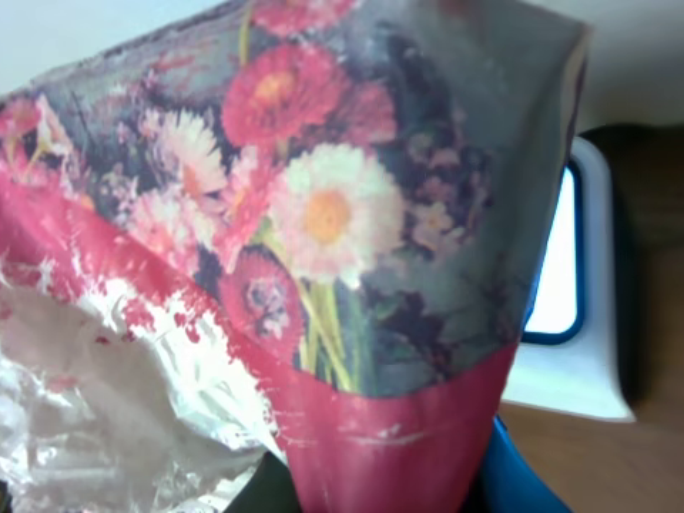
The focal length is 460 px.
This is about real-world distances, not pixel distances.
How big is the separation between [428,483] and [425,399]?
1.1cm

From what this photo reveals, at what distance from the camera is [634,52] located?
0.675ft

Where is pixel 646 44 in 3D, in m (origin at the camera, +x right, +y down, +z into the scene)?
(0.140, -0.097, 0.201)

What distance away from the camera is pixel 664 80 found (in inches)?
8.43

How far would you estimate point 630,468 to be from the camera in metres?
0.205

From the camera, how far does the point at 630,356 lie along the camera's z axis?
0.722 feet

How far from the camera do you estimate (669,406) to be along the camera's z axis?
0.203m

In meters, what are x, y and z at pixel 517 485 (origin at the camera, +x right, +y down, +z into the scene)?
(0.022, 0.028, 0.056)

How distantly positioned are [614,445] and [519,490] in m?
0.202

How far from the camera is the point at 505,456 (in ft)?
0.204

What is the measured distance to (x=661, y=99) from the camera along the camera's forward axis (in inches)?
8.89

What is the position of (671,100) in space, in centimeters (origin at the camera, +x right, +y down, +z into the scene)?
(16.9, -8.0, 22.3)

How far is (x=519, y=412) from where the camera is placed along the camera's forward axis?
0.816 ft

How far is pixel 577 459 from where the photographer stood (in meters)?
0.221
